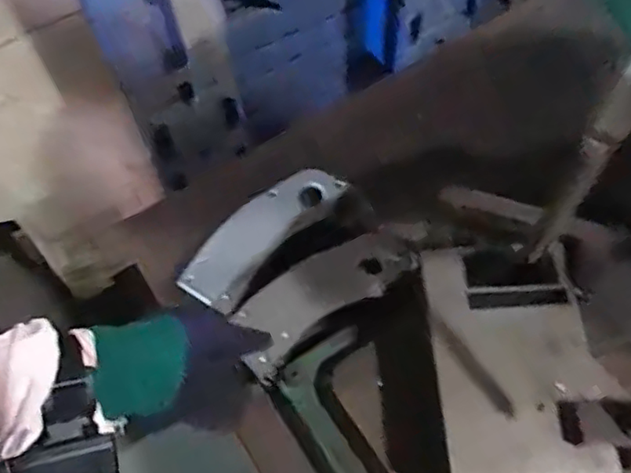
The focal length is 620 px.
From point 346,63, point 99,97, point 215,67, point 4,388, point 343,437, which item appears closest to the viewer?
point 4,388

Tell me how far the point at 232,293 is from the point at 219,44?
35.2cm

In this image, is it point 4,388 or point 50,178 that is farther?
point 50,178

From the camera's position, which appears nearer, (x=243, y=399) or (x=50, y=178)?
(x=243, y=399)

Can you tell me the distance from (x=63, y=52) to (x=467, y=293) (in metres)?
0.69

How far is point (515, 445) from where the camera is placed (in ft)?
1.46

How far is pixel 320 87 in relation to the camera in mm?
1097

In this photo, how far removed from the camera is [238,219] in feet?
1.99

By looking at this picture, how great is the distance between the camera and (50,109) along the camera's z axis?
93.5 cm

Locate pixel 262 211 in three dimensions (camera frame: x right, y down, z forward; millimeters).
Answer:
(-52, -24, 604)

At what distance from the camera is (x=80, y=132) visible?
985 millimetres

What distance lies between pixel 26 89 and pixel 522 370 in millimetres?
776

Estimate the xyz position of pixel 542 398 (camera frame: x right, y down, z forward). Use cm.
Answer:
(16.7, 12.0, 45.7)

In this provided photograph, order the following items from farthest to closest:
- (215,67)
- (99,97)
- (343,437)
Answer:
(99,97) > (215,67) > (343,437)

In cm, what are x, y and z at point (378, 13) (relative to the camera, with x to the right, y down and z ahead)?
(10.6, -37.2, 103.7)

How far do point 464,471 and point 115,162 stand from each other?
0.82m

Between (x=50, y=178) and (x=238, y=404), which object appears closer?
(x=238, y=404)

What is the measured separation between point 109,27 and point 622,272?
58.6 cm

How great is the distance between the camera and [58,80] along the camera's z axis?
914 millimetres

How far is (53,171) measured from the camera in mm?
1009

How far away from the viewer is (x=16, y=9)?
812mm

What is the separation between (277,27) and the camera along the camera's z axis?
3.219 ft

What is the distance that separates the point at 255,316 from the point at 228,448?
74.6 cm
